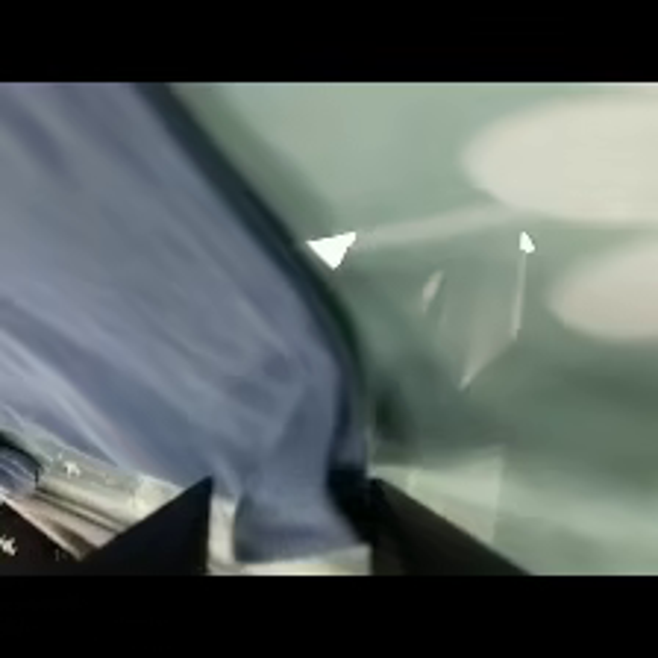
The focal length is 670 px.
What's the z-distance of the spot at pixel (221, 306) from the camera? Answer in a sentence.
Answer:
The estimated depth of the spot at pixel (221, 306) from the camera is 0.176 m.
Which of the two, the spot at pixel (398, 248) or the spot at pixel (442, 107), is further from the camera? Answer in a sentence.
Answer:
Of the spot at pixel (398, 248) and the spot at pixel (442, 107), the camera is farther from the spot at pixel (398, 248).
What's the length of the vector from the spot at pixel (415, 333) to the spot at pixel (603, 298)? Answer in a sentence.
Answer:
The estimated distance from the spot at pixel (603, 298) to the spot at pixel (415, 333) is 0.042 m.
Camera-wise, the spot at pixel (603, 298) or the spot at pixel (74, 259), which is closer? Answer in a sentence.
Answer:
Of the spot at pixel (603, 298) and the spot at pixel (74, 259), the shallower in depth is the spot at pixel (603, 298).
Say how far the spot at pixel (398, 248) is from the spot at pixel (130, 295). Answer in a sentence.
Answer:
In the real scene, the spot at pixel (398, 248) and the spot at pixel (130, 295) are separated by 0.096 m, point to point.
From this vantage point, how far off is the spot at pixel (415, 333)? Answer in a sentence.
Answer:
The spot at pixel (415, 333) appears at a camera distance of 0.144 m.
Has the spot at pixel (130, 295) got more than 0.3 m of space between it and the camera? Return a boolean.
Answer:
False
